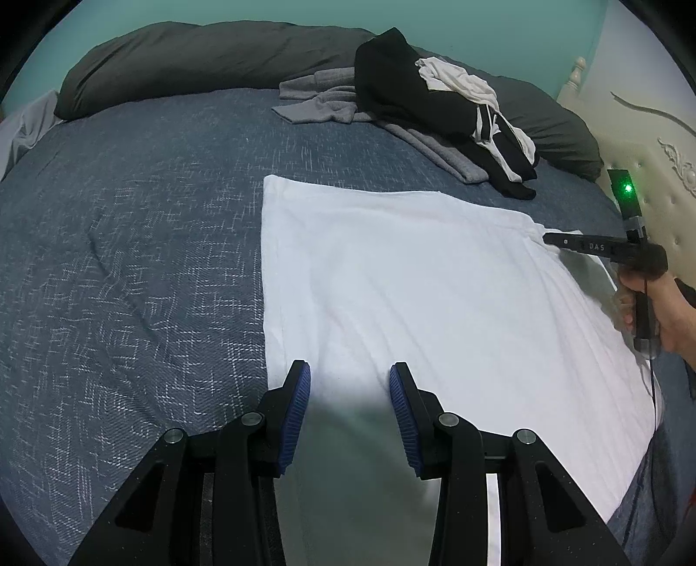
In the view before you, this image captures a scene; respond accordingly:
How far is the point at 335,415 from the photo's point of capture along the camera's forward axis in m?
0.114

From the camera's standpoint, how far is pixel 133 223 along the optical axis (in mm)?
160

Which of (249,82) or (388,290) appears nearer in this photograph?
(388,290)

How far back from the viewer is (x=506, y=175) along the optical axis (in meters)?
0.370

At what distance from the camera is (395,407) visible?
0.109 metres

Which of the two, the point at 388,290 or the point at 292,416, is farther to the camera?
the point at 388,290

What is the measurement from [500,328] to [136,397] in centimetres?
22.1

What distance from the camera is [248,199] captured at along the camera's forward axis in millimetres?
197

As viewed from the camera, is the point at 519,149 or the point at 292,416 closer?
the point at 292,416

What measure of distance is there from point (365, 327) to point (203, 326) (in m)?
0.087

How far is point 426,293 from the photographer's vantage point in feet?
0.543

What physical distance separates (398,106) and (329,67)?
207 millimetres

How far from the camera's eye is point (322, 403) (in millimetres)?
116

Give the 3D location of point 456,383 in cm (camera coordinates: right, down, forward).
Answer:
(5.8, 4.6, 13.3)

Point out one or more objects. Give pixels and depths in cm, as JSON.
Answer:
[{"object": "bed", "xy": [130, 261], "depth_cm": 14.0}, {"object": "white garment", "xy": [413, 287], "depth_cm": 16.6}]

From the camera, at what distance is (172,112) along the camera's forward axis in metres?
0.310

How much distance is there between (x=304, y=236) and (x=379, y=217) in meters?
0.063

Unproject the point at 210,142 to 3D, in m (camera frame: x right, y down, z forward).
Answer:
(-0.165, -0.187, 0.252)
